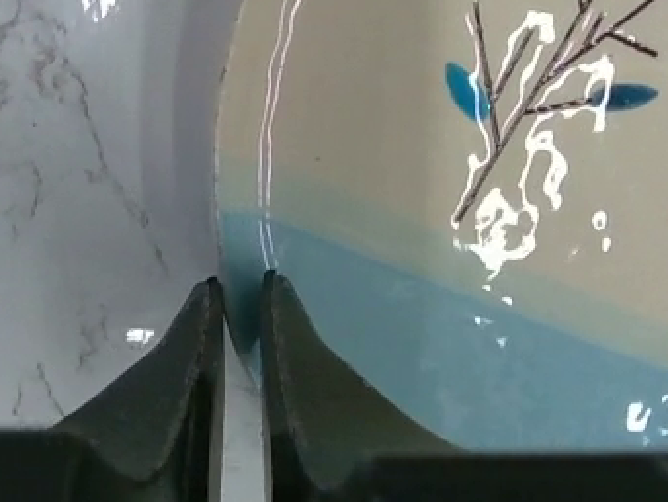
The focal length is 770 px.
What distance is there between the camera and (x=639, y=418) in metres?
0.184

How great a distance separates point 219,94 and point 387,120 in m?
0.032

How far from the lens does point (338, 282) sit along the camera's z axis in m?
0.157

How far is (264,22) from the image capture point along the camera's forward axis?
13.7 centimetres

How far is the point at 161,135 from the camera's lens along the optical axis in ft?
0.473

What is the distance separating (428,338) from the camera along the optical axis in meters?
0.165

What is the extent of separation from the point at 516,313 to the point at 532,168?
0.032m

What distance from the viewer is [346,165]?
0.485 feet

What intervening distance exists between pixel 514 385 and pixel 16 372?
10.7cm

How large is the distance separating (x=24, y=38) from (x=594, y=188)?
11.5 cm

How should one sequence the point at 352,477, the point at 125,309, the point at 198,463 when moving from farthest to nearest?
the point at 125,309, the point at 198,463, the point at 352,477

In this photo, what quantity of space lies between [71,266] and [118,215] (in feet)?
0.047

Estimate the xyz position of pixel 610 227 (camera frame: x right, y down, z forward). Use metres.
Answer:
(0.056, -0.005, 0.164)

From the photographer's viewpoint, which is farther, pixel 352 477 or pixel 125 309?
pixel 125 309

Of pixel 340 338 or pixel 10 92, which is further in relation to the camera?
pixel 340 338

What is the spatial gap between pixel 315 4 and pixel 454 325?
0.072 meters

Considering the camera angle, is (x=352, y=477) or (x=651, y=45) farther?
(x=651, y=45)

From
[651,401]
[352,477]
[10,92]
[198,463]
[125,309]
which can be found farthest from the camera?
[651,401]

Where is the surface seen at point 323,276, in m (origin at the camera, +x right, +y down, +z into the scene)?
(-0.002, 0.005, 0.156)

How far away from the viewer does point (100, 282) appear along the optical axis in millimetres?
153

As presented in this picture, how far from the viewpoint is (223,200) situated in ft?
0.486

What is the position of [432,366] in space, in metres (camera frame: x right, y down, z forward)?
(0.021, 0.024, 0.168)

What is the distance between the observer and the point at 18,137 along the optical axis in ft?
0.454
